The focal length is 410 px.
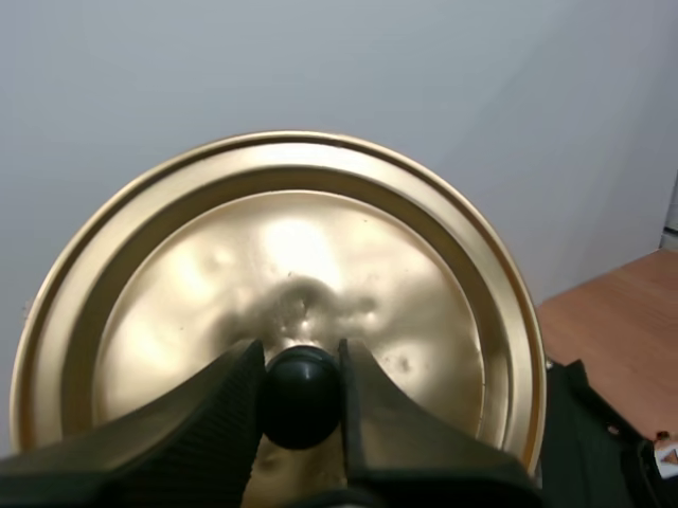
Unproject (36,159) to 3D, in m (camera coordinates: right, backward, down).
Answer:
(-0.252, -0.332, -0.076)

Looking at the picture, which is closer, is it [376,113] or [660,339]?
[376,113]

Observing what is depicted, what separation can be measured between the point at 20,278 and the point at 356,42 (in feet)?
1.237

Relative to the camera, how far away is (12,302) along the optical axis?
37.8 cm

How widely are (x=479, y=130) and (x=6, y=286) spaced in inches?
19.97

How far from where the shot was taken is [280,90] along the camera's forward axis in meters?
0.377

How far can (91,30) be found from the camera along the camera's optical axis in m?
0.305

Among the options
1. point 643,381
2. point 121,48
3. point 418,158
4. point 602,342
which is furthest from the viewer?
point 602,342

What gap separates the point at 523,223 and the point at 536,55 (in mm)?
221

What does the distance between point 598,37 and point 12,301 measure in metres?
0.685

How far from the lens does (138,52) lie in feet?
1.058

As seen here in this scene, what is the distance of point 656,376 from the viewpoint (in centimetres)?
52.7

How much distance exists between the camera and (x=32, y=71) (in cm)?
30.4

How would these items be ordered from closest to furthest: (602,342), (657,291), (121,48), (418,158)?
(121,48) < (418,158) < (602,342) < (657,291)

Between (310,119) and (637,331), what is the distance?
21.68 inches

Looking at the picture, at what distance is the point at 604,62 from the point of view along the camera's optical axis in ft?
1.647

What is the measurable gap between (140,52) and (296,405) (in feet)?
1.068

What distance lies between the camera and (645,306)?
2.051 ft

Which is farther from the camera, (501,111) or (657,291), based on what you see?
(657,291)

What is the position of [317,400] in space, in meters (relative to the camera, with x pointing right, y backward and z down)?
(-0.008, -0.117, 0.042)

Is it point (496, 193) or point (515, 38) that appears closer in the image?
point (515, 38)

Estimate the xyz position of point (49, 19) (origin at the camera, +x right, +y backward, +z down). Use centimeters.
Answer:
(-21.4, -29.4, -16.8)

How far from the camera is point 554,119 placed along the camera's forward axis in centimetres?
51.4
